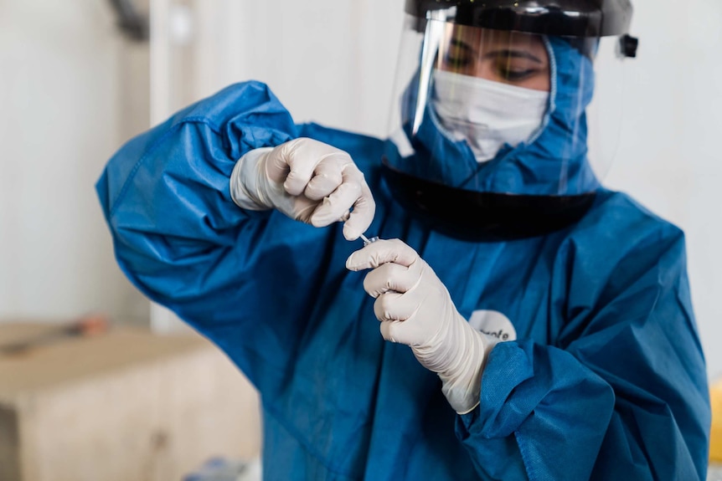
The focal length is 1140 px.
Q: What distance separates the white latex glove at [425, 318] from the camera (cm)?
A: 108.0 cm
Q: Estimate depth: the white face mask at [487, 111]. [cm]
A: 122.5 cm
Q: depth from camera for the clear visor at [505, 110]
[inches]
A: 48.2 in
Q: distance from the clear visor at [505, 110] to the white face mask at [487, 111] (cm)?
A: 2.0 cm
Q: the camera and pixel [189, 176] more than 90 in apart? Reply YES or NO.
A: NO
